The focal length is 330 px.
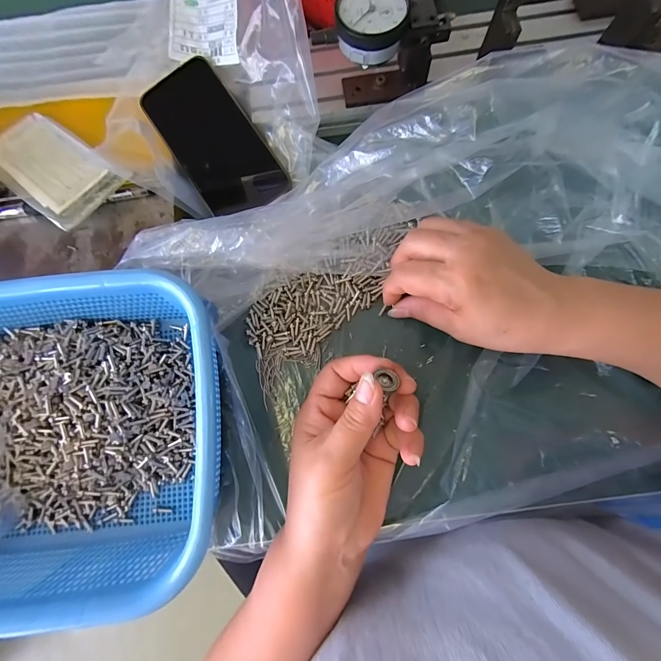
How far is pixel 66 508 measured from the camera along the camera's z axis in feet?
0.857

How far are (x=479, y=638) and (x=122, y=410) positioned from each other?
0.875 feet

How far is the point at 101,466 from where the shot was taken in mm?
249

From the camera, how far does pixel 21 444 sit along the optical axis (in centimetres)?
24.4

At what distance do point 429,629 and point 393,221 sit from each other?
11.54 inches

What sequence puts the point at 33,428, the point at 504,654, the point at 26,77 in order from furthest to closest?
the point at 26,77, the point at 33,428, the point at 504,654

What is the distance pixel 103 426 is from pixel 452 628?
261mm

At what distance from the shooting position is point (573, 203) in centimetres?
29.0

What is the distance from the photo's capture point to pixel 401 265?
24.0 cm

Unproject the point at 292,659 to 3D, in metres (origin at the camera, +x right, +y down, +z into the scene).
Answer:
(-0.026, 0.224, 0.235)

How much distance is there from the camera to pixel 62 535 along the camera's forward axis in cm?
26.5

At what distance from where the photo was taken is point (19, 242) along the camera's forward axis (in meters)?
0.295

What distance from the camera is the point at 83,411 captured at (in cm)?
24.4

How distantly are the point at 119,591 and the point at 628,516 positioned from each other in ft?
1.175

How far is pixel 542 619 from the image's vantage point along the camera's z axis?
17.6cm

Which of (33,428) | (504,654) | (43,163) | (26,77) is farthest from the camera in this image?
(26,77)

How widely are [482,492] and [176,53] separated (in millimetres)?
466

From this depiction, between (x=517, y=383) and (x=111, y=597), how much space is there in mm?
304

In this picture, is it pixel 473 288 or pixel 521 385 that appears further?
pixel 521 385

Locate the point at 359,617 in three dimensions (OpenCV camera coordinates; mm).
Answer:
(20, 198, 238)

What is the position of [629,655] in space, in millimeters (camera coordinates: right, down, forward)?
(129, 140, 150)

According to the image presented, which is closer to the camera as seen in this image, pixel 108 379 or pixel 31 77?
pixel 108 379

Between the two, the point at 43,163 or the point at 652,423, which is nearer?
the point at 652,423
